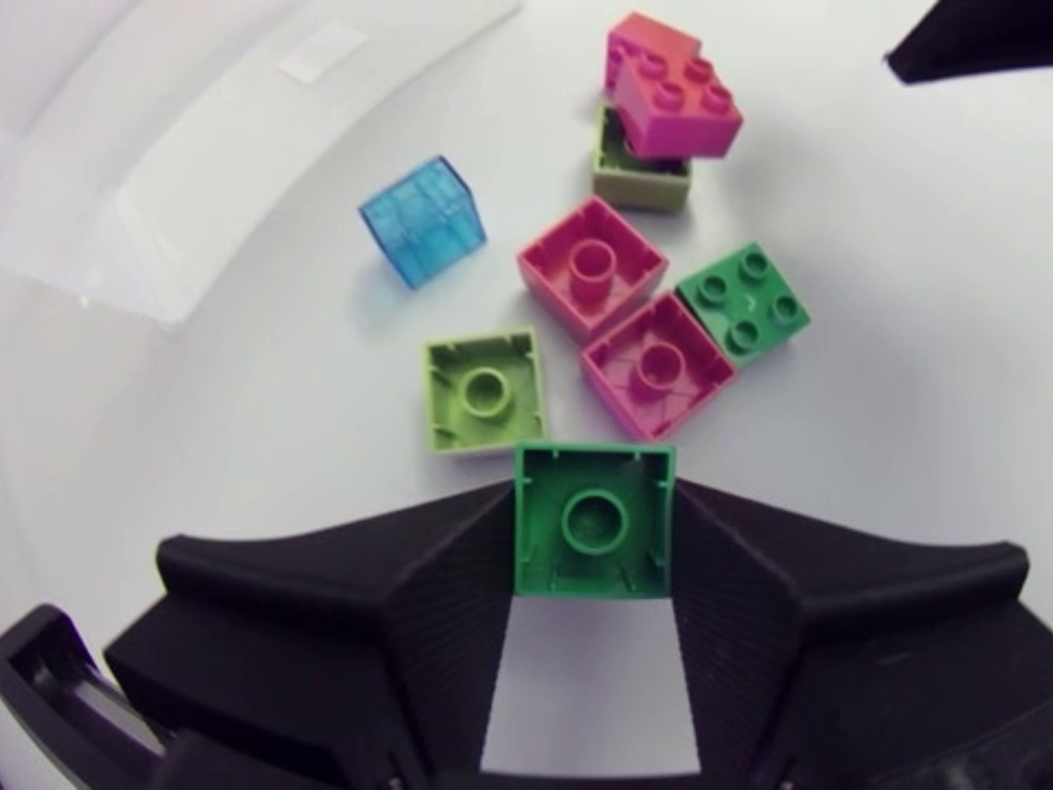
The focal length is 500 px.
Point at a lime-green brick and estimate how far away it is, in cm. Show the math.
Location: (483, 369)
Opposite edges: (428, 401), (541, 385)
Apparent size = √((541 − 428)² + (401 − 385)²) = 114 px
Physical size ≈ 3.1 cm
Distance = focal length × physical size ÷ apparent size = 500 × 3.1 ÷ 114 = 13.6 cm
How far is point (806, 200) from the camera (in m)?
0.17
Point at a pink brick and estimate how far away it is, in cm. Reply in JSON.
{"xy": [659, 369], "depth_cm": 13.9}
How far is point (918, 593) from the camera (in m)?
0.04
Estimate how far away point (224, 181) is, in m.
0.17
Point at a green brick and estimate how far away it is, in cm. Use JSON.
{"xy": [591, 486], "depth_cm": 9.7}
